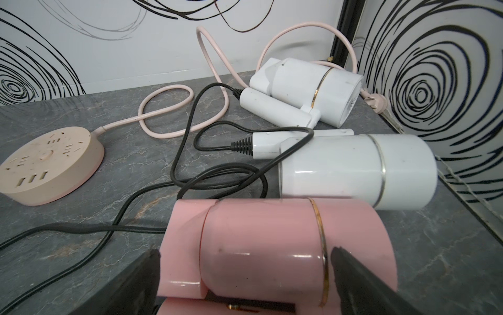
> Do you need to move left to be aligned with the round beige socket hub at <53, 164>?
Yep.
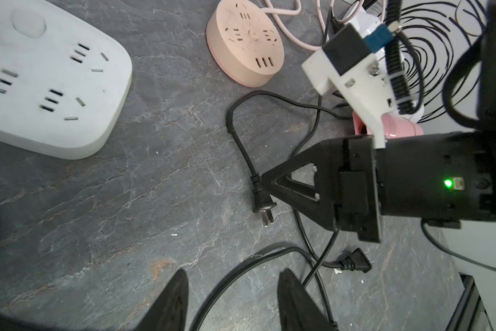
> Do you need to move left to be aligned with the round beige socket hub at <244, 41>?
Nope.
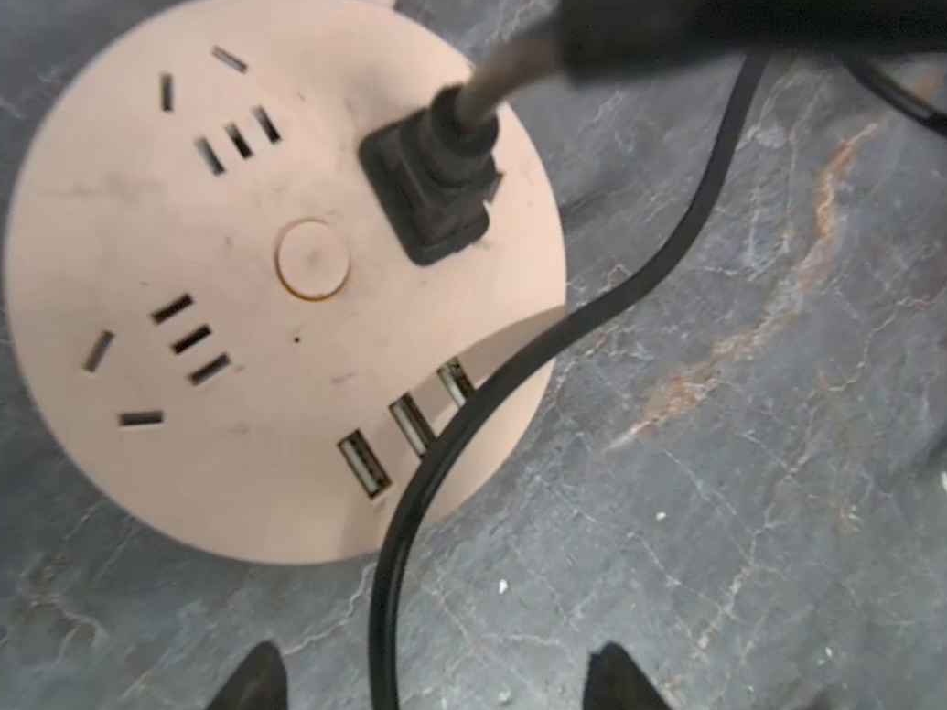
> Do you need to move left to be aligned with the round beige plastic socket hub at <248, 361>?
Yep.
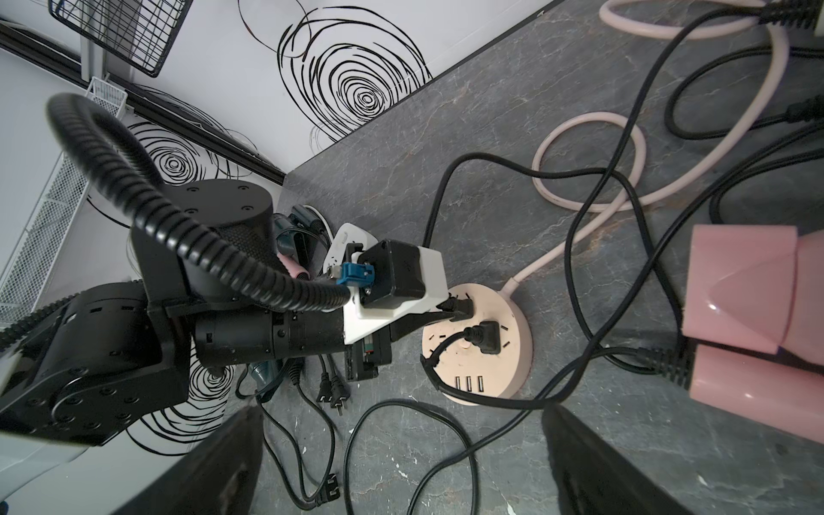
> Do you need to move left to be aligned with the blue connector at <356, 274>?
Yep.
